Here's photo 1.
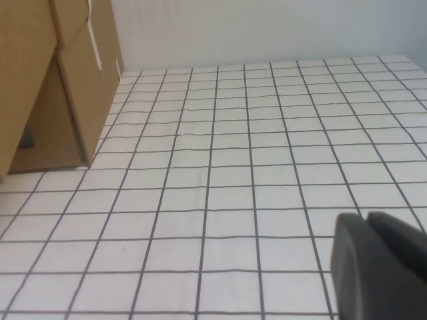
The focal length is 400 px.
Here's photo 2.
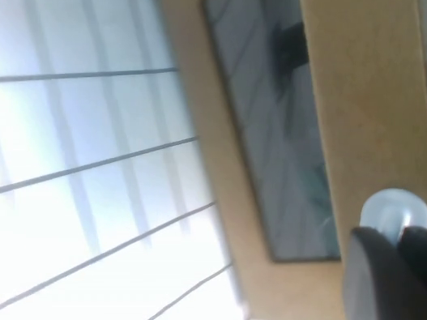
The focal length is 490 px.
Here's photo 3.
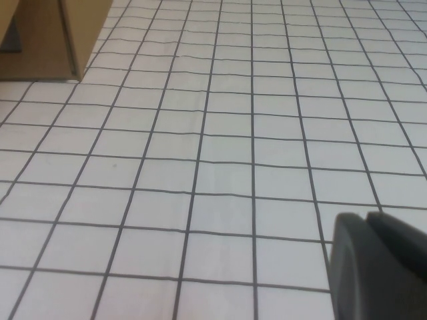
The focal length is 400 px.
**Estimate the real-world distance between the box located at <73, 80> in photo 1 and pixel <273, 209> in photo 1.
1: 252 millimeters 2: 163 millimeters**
1: 252 millimeters

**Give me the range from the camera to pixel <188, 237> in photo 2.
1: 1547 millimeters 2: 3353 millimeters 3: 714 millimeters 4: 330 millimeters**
4: 330 millimeters

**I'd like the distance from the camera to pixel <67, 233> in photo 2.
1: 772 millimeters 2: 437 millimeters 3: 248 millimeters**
3: 248 millimeters

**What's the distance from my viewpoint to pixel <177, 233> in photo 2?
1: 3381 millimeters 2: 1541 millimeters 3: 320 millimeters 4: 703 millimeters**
3: 320 millimeters

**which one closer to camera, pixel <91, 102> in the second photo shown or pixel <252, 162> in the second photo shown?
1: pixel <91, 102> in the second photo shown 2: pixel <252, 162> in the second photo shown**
1: pixel <91, 102> in the second photo shown

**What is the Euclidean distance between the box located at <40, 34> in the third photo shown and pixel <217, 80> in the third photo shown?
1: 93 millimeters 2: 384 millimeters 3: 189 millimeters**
3: 189 millimeters

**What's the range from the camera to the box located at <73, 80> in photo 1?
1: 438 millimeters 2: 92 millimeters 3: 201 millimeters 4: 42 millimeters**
1: 438 millimeters

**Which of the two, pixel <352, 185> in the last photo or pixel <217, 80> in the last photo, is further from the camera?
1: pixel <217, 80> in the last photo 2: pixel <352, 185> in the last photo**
1: pixel <217, 80> in the last photo

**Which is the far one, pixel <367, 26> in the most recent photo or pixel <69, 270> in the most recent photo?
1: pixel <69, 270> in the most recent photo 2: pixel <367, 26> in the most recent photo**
2: pixel <367, 26> in the most recent photo

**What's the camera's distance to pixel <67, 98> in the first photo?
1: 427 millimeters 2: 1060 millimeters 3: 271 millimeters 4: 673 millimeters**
1: 427 millimeters

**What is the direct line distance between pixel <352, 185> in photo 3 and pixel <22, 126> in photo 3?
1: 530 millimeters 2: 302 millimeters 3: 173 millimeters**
2: 302 millimeters

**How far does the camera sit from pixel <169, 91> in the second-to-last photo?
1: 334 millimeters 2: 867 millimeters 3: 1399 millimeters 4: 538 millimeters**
1: 334 millimeters

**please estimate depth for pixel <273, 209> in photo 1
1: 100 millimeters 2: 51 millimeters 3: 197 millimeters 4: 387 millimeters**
4: 387 millimeters

